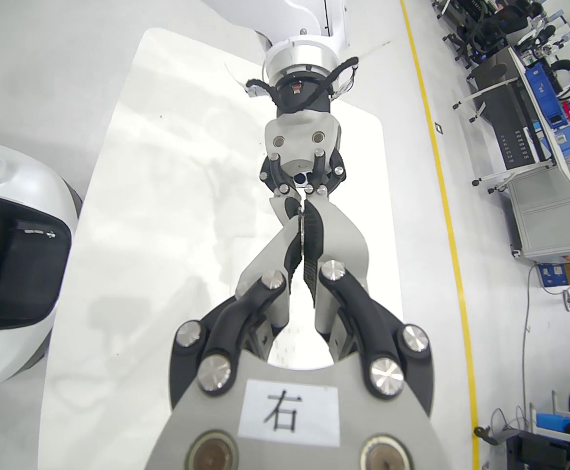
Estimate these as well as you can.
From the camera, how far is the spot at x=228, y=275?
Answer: 38.3 centimeters
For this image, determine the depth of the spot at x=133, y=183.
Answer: 35.2 centimeters
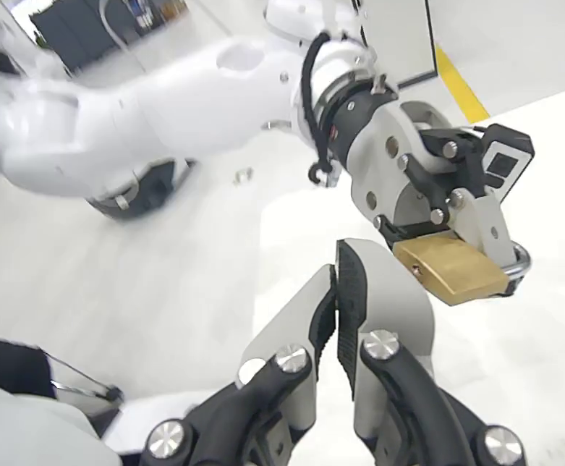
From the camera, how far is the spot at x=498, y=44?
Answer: 203.6 centimeters
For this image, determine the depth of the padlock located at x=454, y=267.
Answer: 15.2 centimeters
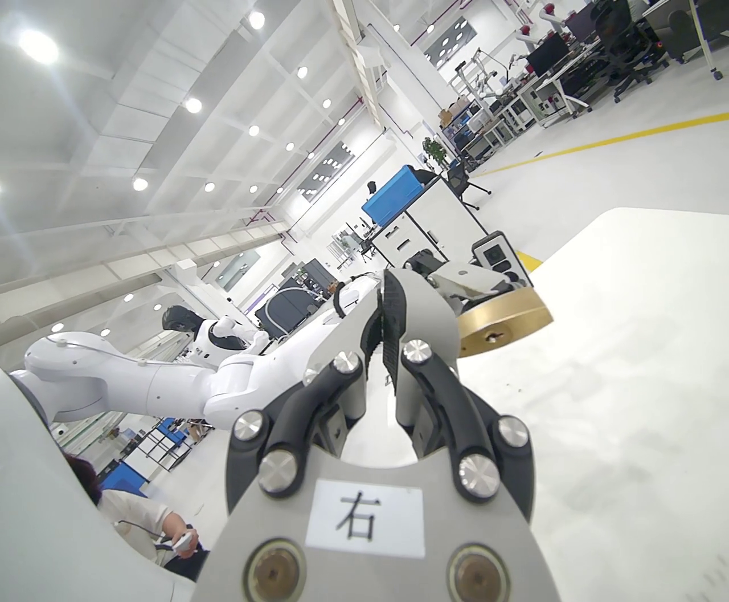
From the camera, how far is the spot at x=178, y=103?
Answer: 294.8 centimeters
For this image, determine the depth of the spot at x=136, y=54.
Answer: 221.8 centimeters
